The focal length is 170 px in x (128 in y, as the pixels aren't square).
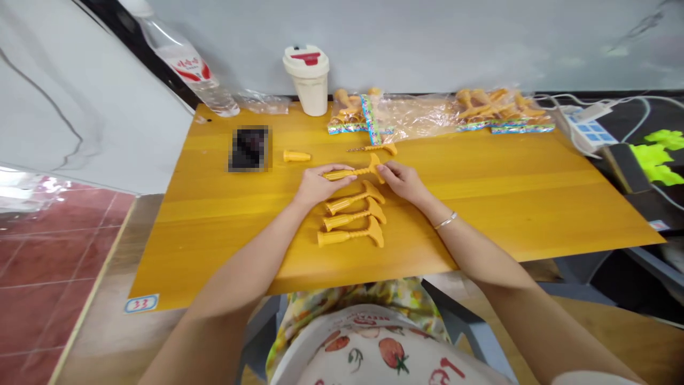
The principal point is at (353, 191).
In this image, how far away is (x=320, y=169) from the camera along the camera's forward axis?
0.958 feet

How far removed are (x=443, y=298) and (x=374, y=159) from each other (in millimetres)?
568

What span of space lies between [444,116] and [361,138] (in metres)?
0.203

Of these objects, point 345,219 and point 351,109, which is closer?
point 345,219

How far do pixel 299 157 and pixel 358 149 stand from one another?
0.457 feet

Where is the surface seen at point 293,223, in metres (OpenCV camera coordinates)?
(-0.100, 0.072, 0.283)

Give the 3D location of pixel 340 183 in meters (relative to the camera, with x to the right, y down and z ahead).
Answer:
(-0.020, -0.019, 0.298)

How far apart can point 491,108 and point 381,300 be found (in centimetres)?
68.8

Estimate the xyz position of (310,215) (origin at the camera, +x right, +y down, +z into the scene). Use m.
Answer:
(-0.082, 0.063, 0.333)

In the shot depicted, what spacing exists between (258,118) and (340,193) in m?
0.347

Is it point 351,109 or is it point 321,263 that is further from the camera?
point 351,109

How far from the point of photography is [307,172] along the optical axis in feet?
0.935

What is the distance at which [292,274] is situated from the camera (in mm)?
295

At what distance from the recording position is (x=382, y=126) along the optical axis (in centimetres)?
42.0

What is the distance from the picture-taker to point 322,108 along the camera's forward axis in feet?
1.396

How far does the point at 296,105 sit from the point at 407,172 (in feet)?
1.299

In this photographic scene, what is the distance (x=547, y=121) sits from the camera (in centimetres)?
45.0

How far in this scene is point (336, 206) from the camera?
1.034 ft

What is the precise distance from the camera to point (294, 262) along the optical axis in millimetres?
299

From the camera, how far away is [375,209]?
0.333 m
